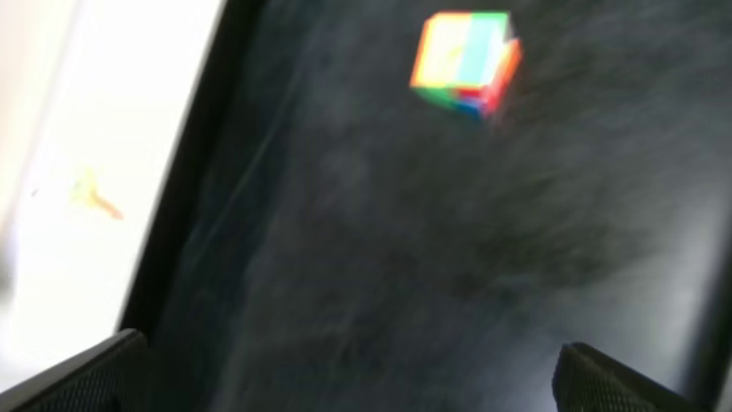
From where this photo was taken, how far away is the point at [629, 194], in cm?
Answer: 27.4cm
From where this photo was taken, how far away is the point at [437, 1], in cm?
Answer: 35.8cm
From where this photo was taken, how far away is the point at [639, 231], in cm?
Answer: 26.8cm
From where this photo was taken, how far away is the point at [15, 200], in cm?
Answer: 44.1cm
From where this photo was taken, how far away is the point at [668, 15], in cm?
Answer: 28.1cm
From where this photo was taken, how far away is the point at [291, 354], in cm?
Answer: 36.6cm
